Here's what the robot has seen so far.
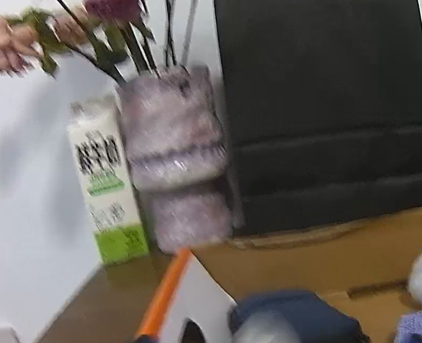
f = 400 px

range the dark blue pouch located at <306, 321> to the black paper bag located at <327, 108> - 31.4 centimetres
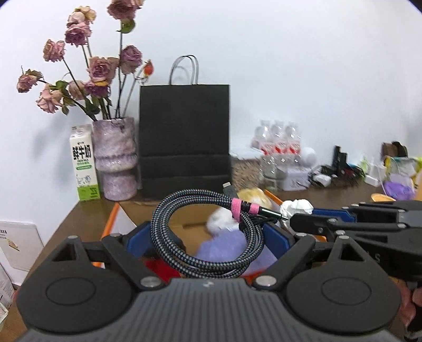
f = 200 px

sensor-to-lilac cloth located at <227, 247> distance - 30.8 centimetres
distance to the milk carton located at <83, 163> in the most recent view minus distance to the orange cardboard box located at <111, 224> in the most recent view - 20.8 centimetres
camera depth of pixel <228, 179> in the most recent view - 59.5 centimetres
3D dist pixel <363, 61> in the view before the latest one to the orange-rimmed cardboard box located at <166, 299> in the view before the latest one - 36.0 centimetres
